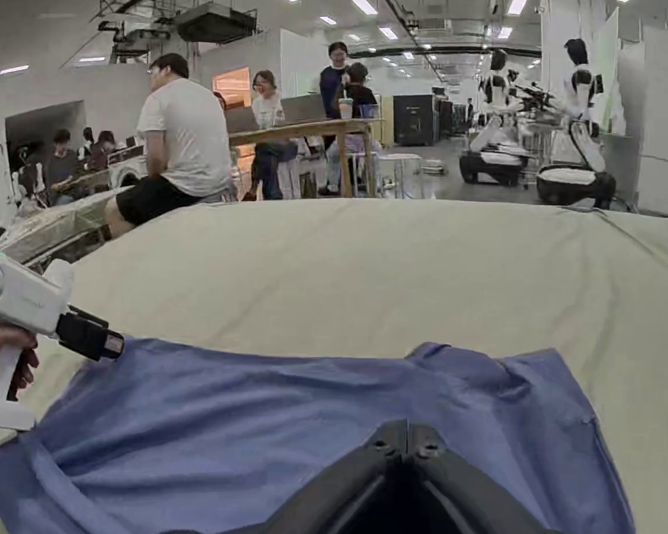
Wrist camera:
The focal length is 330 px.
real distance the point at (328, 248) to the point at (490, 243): 33.2 cm
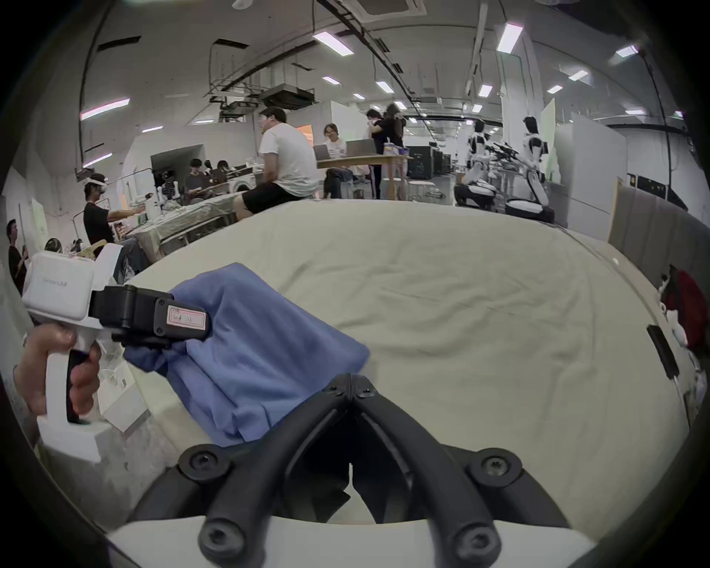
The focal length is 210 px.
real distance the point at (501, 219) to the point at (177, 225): 206.1 cm
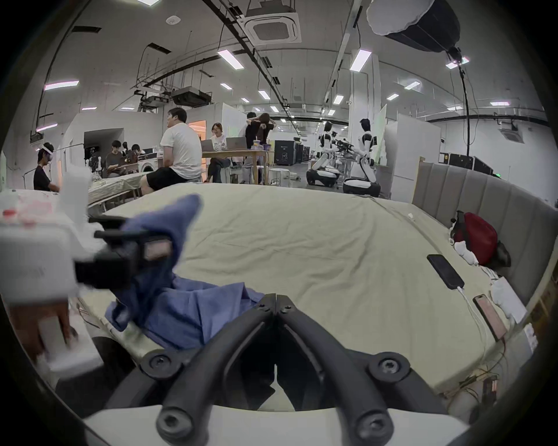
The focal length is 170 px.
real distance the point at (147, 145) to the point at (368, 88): 894.1 cm
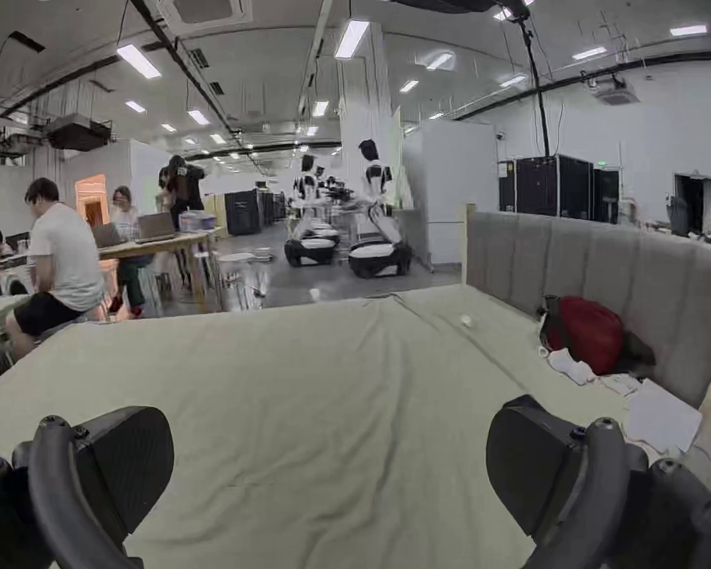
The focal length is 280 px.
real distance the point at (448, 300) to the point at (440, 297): 4.7 cm
